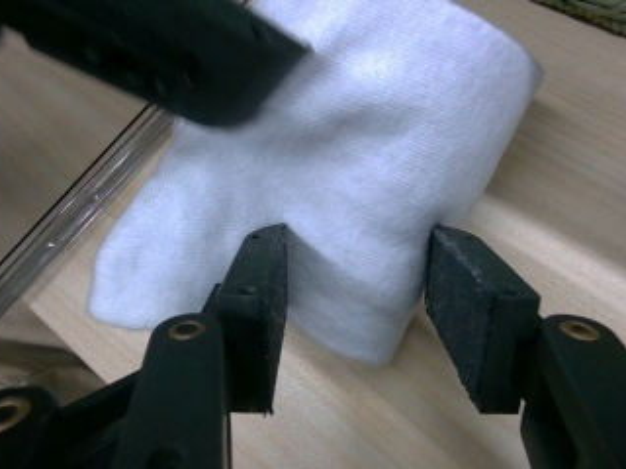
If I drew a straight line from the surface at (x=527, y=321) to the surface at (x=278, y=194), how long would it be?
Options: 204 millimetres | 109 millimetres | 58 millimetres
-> 58 millimetres
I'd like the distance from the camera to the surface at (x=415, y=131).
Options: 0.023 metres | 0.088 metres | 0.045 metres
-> 0.088 metres
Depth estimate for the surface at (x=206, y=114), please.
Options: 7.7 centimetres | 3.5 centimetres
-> 7.7 centimetres
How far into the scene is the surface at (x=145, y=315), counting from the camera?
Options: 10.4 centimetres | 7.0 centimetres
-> 10.4 centimetres
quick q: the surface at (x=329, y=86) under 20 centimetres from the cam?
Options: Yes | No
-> Yes
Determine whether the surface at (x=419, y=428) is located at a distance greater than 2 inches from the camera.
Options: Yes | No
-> Yes
